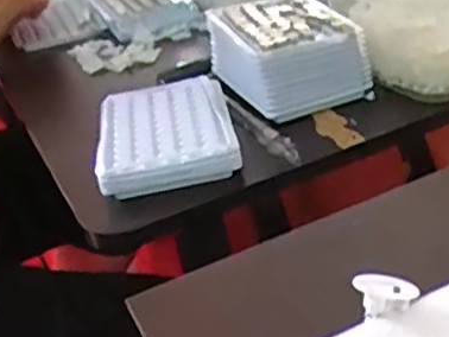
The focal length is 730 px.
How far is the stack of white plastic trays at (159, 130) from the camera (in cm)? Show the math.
Edge pixels: (94, 165), (236, 135)
True size ≈ 11.0 cm
Apparent size = √((236 - 94)² + (165 - 135)²) = 145 px
Depth = focal length · true size / apparent size = 730 · 11.0 / 145 = 55.4 cm
